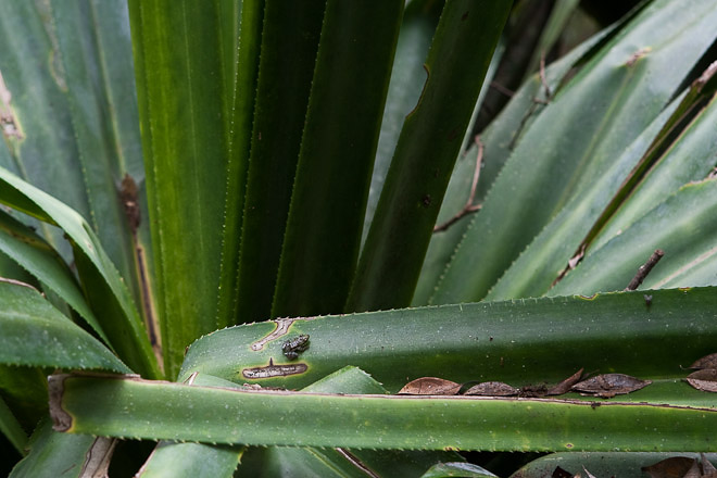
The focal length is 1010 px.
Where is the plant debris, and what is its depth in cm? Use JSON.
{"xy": [609, 385], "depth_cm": 65.9}
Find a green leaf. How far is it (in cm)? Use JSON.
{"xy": [490, 165], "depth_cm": 101.3}
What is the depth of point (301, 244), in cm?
74.0
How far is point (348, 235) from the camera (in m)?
0.740
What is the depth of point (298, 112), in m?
0.738
